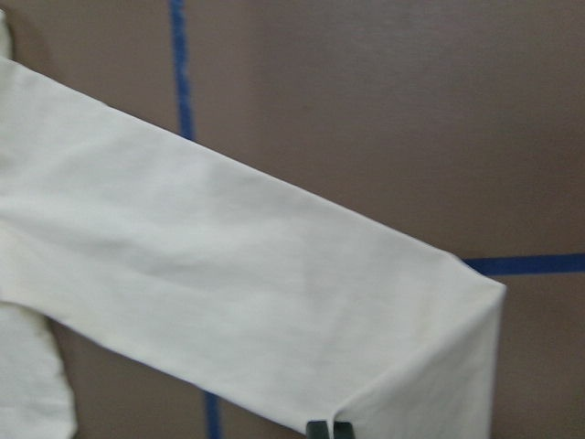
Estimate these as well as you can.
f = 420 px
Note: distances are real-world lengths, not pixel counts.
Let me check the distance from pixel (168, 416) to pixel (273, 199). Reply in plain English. Measured point to point, pixel (168, 416) and pixel (273, 199) are 15.8 centimetres apart.
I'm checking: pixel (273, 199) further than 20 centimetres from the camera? yes
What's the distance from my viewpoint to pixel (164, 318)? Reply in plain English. In this image, the depth of pixel (164, 318) is roughly 27.2 centimetres.
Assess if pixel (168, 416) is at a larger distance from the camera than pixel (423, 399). yes
